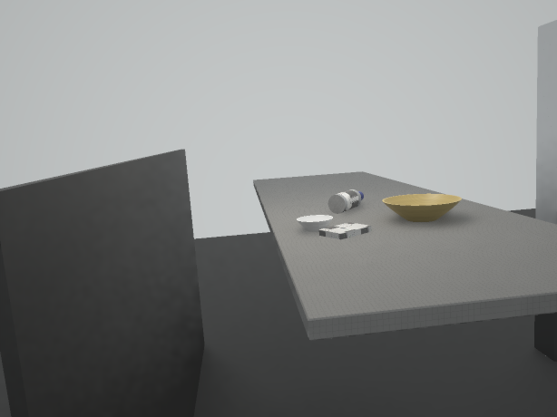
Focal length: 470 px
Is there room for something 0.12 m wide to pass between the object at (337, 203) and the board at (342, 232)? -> Yes
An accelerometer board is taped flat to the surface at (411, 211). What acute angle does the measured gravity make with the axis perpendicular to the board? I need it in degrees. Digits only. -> 42
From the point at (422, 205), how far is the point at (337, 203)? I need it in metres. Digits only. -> 0.30
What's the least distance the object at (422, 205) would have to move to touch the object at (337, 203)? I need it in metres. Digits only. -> 0.13
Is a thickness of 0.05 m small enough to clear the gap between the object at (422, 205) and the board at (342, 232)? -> Yes
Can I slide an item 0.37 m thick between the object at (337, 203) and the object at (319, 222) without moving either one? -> No
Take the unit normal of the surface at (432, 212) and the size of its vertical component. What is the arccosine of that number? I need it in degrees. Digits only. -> 41
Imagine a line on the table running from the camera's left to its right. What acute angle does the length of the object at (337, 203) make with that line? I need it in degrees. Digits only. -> 57
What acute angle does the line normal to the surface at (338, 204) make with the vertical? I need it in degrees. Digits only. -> 90
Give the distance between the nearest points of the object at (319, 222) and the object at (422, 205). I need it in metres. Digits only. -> 0.14
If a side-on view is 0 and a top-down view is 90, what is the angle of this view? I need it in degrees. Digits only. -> 9
